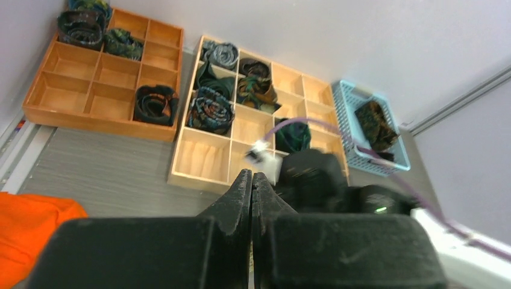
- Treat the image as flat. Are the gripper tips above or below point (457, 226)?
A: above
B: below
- A
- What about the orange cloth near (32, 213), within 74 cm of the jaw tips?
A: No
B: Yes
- B
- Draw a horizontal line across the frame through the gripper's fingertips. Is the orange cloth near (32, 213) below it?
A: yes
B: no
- A
